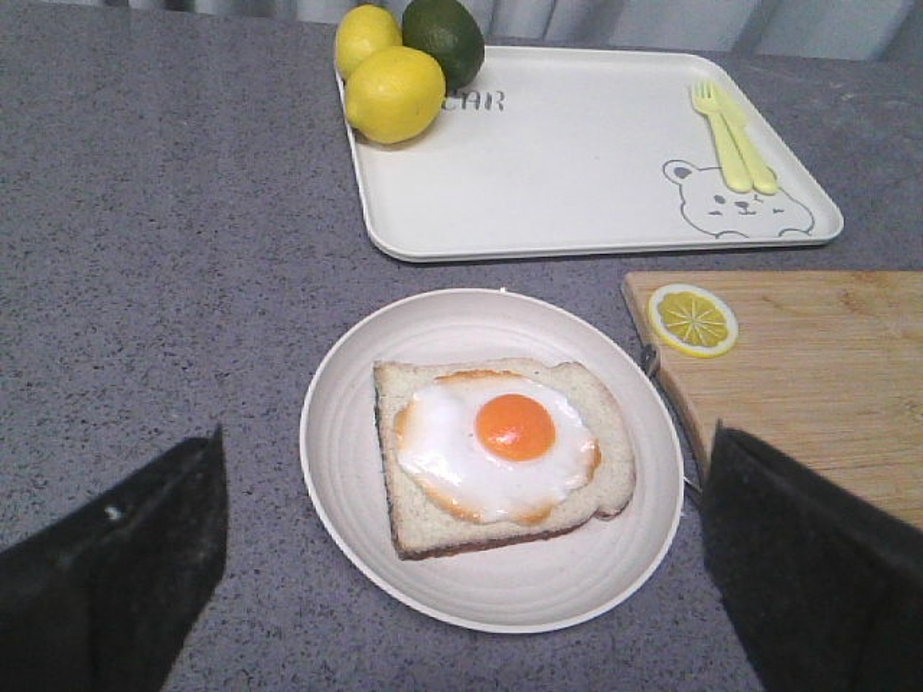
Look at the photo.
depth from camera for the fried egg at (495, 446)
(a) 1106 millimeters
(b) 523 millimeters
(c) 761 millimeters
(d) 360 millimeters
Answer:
d
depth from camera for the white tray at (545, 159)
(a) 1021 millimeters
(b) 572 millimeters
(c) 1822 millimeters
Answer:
b
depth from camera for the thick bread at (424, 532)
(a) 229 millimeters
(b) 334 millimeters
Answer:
b
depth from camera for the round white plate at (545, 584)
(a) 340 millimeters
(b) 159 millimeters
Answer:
a
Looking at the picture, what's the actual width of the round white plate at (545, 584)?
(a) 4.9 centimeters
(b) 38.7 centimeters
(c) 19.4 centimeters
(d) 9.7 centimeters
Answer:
c
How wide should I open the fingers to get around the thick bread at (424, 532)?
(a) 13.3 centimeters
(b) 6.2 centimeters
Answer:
a
